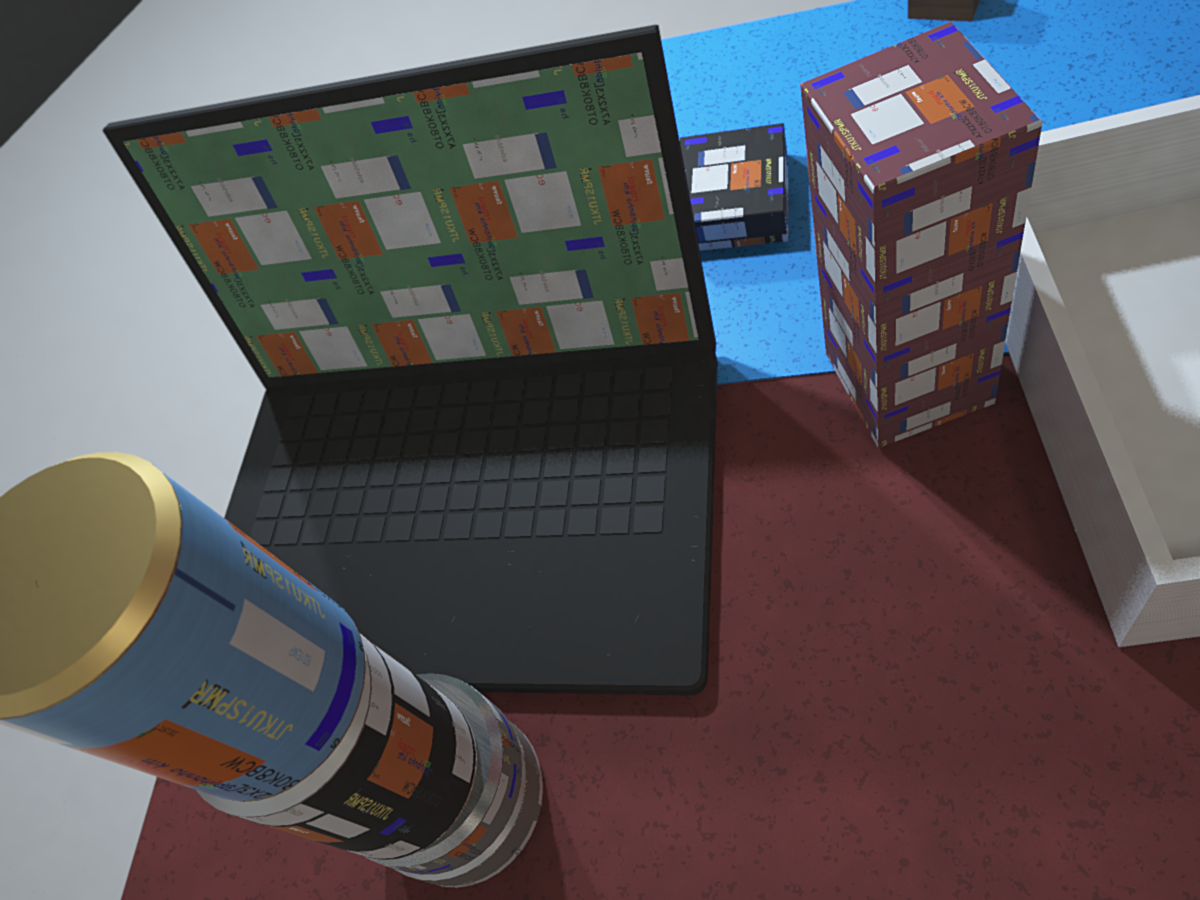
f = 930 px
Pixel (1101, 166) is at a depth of 51.4cm.
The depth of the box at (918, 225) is 37.8cm.
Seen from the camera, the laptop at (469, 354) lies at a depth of 59.6cm.
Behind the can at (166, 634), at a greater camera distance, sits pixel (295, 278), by 34.0cm.
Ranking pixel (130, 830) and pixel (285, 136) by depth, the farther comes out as pixel (130, 830).
